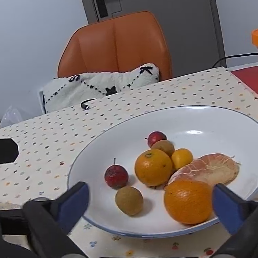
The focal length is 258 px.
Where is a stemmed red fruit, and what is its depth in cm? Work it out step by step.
Position in the image: (115, 175)
Endpoints: (105, 182), (127, 171)
Apparent size = √((127 − 105)² + (182 − 171)²) = 25 px
True size ≈ 2.6 cm
Depth = focal length × true size / apparent size = 258 × 2.6 / 25 = 26.8 cm
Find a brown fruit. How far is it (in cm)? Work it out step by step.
Position in the image: (129, 201)
Endpoints: (119, 189), (141, 212)
Apparent size = √((141 − 119)² + (212 − 189)²) = 32 px
True size ≈ 2.9 cm
Depth = focal length × true size / apparent size = 258 × 2.9 / 32 = 23.4 cm
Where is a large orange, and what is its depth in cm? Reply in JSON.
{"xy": [188, 201], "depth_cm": 18.8}
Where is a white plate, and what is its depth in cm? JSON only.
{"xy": [211, 123], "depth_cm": 30.7}
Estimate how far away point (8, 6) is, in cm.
145.3
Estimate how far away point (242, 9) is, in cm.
127.8
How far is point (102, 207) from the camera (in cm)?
23.7
